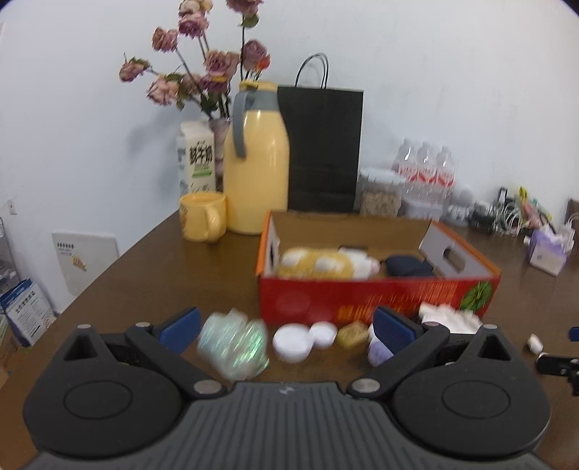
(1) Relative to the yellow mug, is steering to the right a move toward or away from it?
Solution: away from
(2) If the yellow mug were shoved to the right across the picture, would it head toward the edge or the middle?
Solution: the middle
